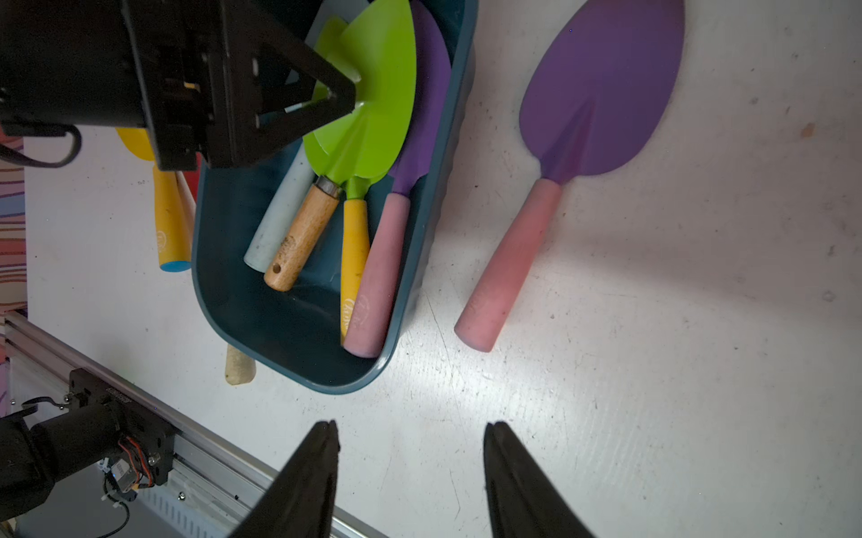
Edge to edge, the pink handle near (480,323) spans 0.023 meters.
The actual distance between the purple shovel near (597,97) and the pink handle near (480,323) is close to 0.141 meters.
The estimated depth of the pink handle near (480,323) from the camera is 0.177 meters.
From one end to the other, the pink handle near (480,323) is roughly 0.105 meters.
